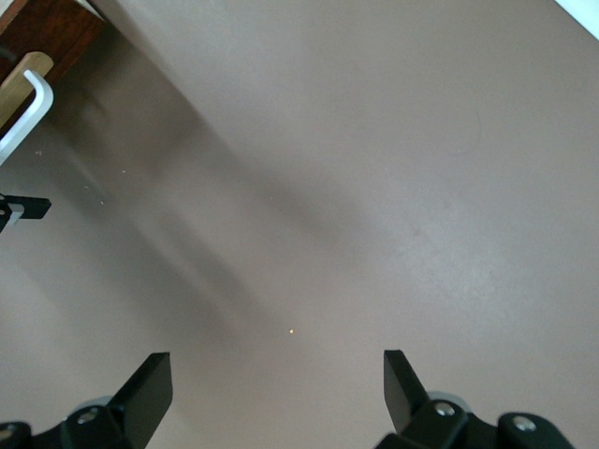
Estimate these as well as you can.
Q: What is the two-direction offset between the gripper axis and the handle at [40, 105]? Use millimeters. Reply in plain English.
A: The sideways and vertical offset from the gripper's axis to the handle at [40, 105] is 230 mm left and 151 mm up.
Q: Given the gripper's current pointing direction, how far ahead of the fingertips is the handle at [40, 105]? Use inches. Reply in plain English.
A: The remaining forward travel before the fingers are even with the handle at [40, 105] is 7.5 in.
